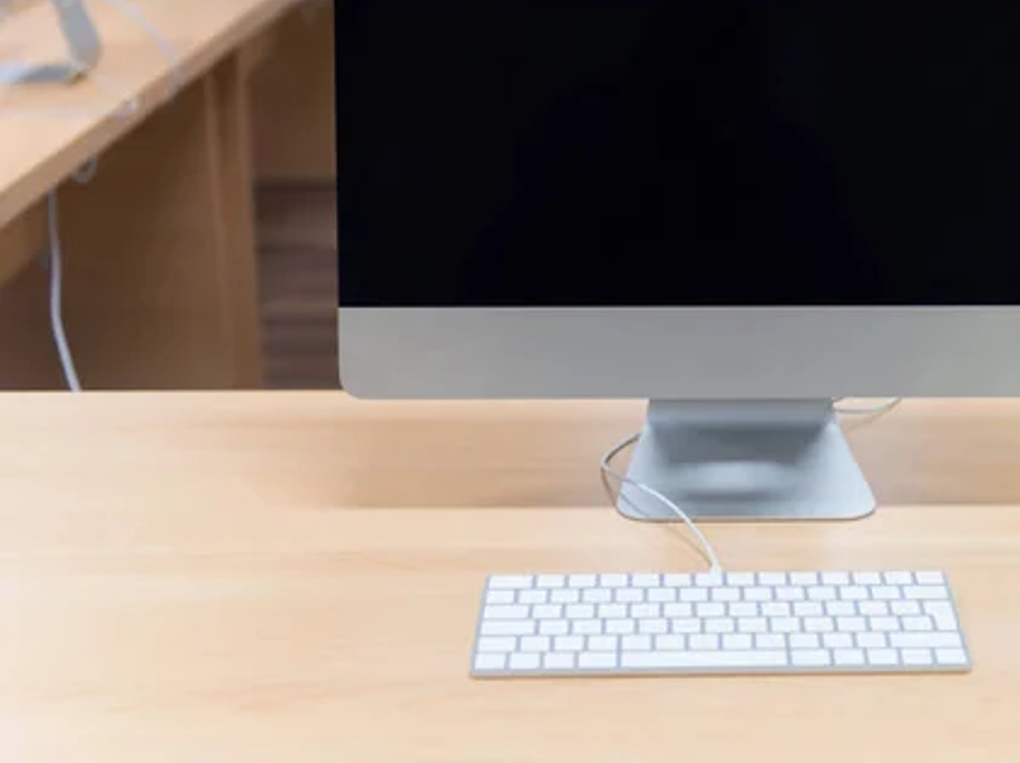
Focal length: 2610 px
<question>Of the two, the white cable near (56, 291) and the white keyboard near (720, 626), which is closest to the camera?</question>
<answer>The white keyboard.</answer>
<question>Give the true size of the white keyboard near (720, 626) along its longest axis. Roughly is fine.</question>
<answer>Approximately 1 ft.</answer>
<question>How far off is the keyboard key near (703, 660) from the white cable near (56, 291)? Roughly is fine.</question>
<answer>Approximately 6 ft.</answer>
<question>How far into the scene is the keyboard key near (703, 660), counting from the camera? Roughly is fine.</question>
<answer>Approximately 5 ft.</answer>
